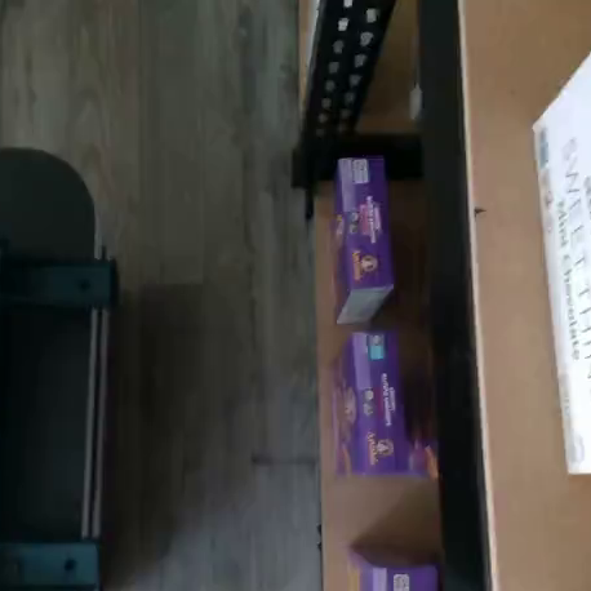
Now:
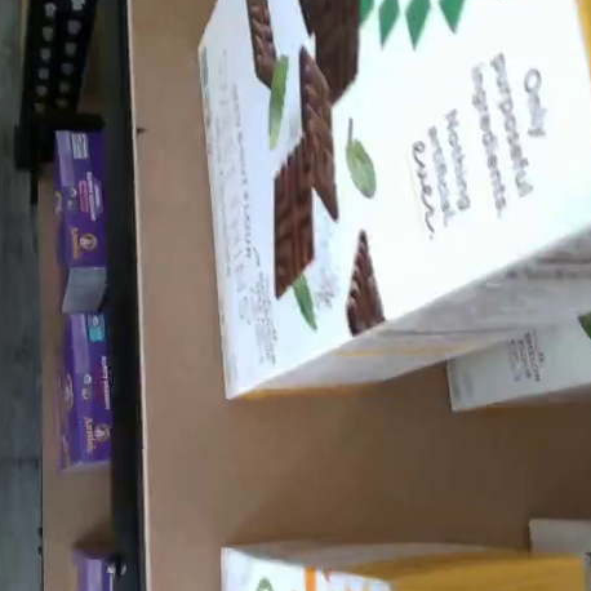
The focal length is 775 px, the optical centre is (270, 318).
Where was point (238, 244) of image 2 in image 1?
[590, 332]
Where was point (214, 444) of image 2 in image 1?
[557, 518]
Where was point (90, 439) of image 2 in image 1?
[373, 453]
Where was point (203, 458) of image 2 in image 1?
[546, 531]
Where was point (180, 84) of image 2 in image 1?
[515, 162]
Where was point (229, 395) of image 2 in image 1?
[571, 470]
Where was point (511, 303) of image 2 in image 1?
out of view
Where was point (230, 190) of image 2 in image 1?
[579, 277]
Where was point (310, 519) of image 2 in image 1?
out of view
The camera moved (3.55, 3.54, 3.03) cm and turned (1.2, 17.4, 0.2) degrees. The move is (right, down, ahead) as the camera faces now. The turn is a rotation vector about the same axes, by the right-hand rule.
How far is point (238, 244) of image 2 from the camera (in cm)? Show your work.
In image 1: (590, 332)
Lens distortion: small
With the camera's turn undone = (590, 332) rotated by (-1.2, -17.4, -0.2) degrees = (338, 346)
Shift in y = 346 − 244 = 102 px
Pixels from centre = 346 − 318 = 28 px
Depth = (focal length × move down − pixels from centre × move ahead) ÷ shift = (775 × 3.54 − 28 × 3.03) ÷ 102 = (2743.5 − 84.84) ÷ 102 = 2658.66 ÷ 102 = 26.1 cm
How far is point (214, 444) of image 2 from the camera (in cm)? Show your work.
In image 1: (557, 518)
Lens distortion: small
With the camera's turn undone = (557, 518) rotated by (-1.2, -17.4, -0.2) degrees = (311, 522)
Shift in x = 311 − 214 = 97 px
Pixels from centre = 311 − 270 = 41 px
Depth = (focal length × move right − pixels from centre × move ahead) ÷ shift = (775 × 3.55 − 41 × 3.03) ÷ 97 = (2751.25 − 124.23) ÷ 97 = 2627.02 ÷ 97 = 27.1 cm
